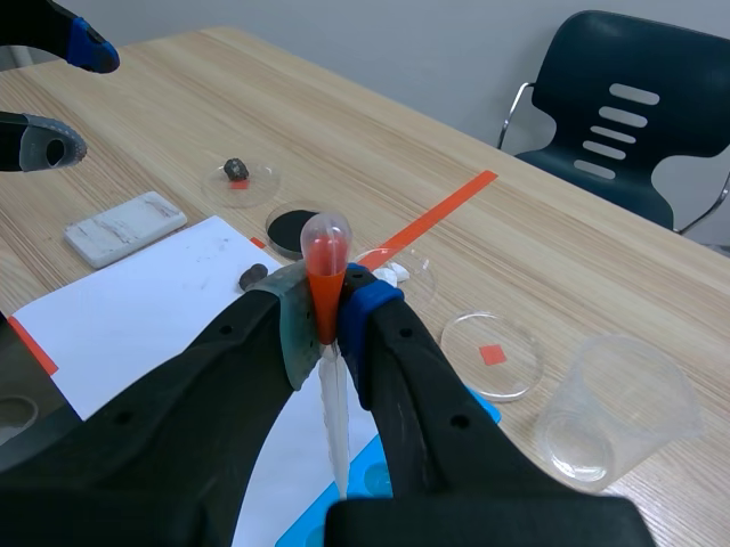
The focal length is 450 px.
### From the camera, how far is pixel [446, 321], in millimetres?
I'd say 429 mm.

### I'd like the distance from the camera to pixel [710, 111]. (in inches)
Close to 38.8 in.

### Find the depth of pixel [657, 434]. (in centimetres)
I'd say 26.6 cm.

